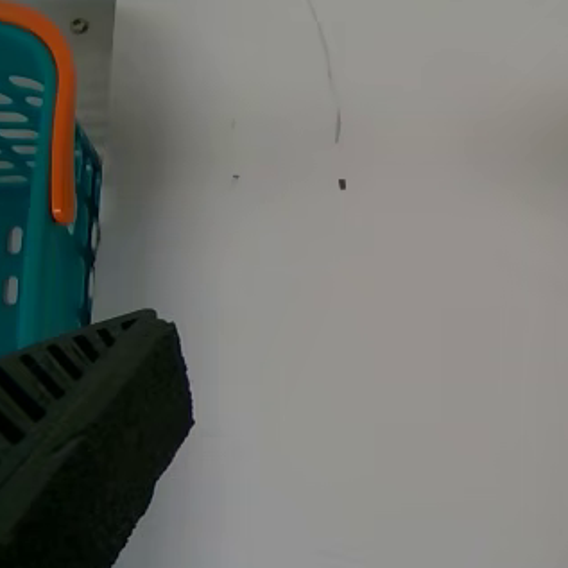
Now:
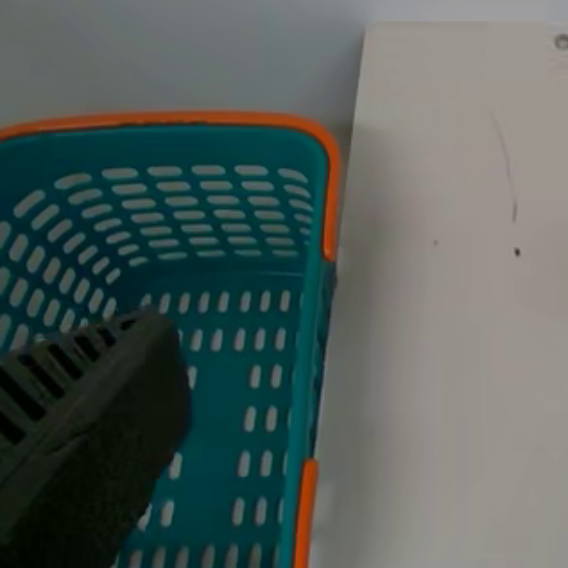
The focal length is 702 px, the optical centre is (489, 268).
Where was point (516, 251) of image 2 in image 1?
[341, 183]
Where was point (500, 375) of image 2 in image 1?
[321, 349]
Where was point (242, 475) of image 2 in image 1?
hidden
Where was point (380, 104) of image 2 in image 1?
out of view
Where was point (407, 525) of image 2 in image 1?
[205, 552]
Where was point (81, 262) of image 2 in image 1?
out of view
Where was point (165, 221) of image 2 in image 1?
out of view
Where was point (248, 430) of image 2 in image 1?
hidden
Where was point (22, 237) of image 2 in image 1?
out of view
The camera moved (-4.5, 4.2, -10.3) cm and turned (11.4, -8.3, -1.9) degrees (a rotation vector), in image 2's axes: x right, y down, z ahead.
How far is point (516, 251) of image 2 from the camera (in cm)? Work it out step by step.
Same point in image 1: (341, 183)
Lens distortion: small
Corrected for the turn = (341, 183) rotated by (-11.4, 8.3, 1.9) degrees = (446, 321)
Parallax in x = 446 − 516 = -70 px
Pixels from centre = 446 − 489 = -43 px
Depth = (focal length × move right − pixels from centre × move ahead) / parallax = (702 × (-4.5) − (-43) × (-10.3)) / (-70) = (-3159 − 442.9) / (-70) = -3601.9 / (-70) = 51.5 cm
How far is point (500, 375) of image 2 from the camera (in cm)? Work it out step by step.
Same point in image 1: (321, 349)
Lens distortion: small
Corrected for the turn = (321, 349) rotated by (-11.4, 8.3, 1.9) degrees = (416, 488)
Parallax in y = 488 − 375 = 113 px
Pixels from centre = 488 − 268 = 220 px
Depth = (focal length × move down − pixels from centre × move ahead) / parallax = (702 × 4.2 − 220 × (-10.3)) / 113 = (2948.4 − (-2266)) / 113 = 5214.4 / 113 = 46.1 cm
